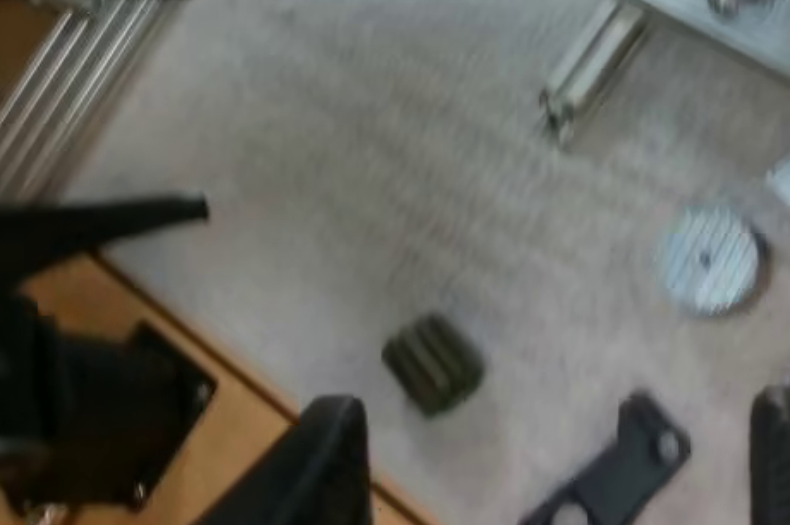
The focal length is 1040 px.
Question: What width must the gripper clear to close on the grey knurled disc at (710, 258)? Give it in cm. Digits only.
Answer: 4.9

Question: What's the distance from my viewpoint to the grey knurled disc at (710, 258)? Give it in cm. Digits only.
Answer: 50.1

